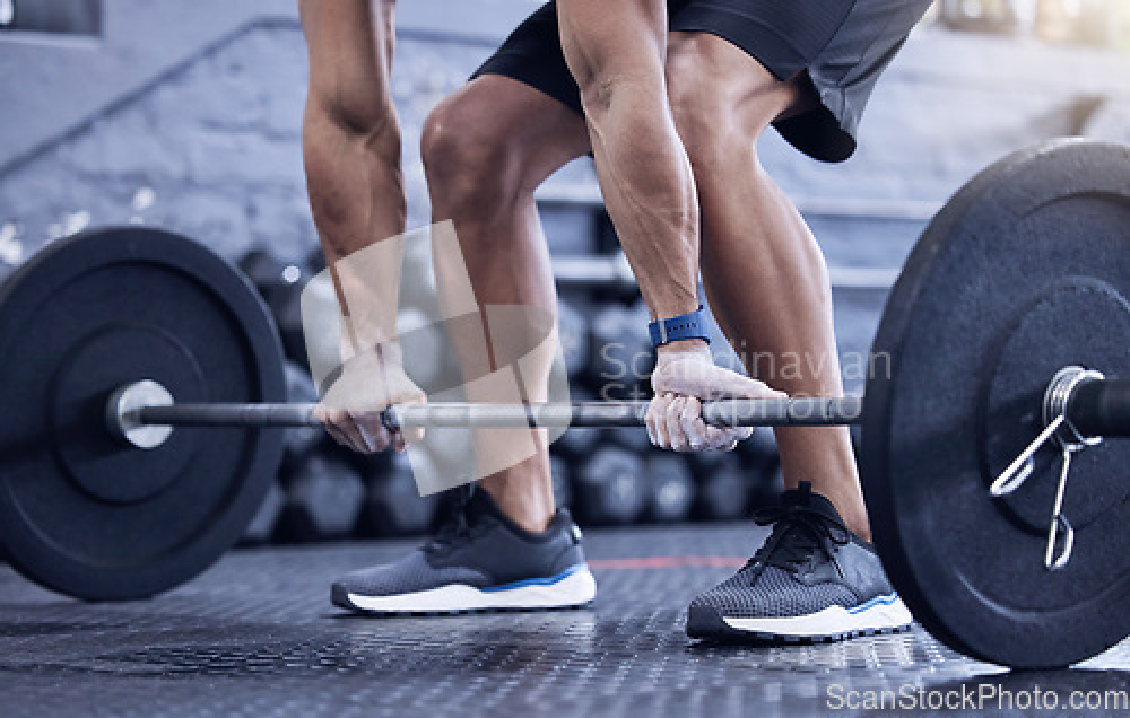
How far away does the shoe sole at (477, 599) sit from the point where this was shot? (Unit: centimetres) 228.9 cm
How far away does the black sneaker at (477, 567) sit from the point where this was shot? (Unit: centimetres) 229.4 cm
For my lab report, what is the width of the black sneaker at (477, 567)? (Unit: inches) 5.2 in
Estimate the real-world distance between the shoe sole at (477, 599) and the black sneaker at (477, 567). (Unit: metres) 0.035 m
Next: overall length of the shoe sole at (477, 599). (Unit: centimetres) 28.7 cm
